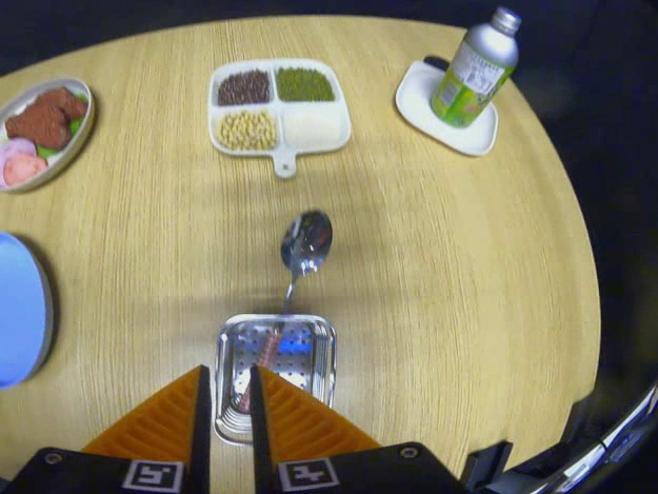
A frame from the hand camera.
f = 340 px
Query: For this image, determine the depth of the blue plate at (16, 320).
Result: It's about 24.9 cm away.
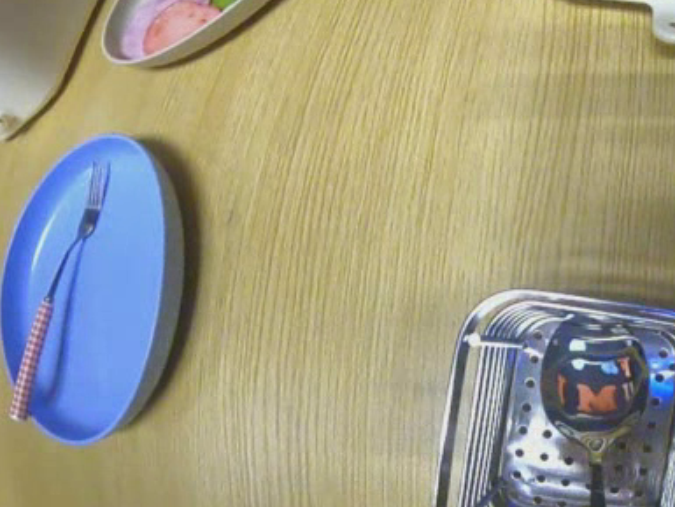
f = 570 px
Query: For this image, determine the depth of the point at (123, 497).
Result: It's about 34.6 cm away.
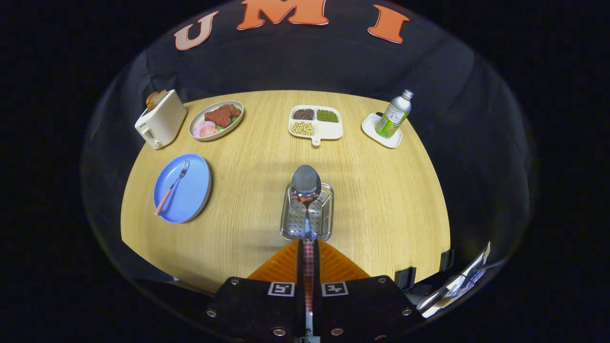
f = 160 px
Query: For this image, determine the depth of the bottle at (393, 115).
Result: It's about 33.9 cm away.
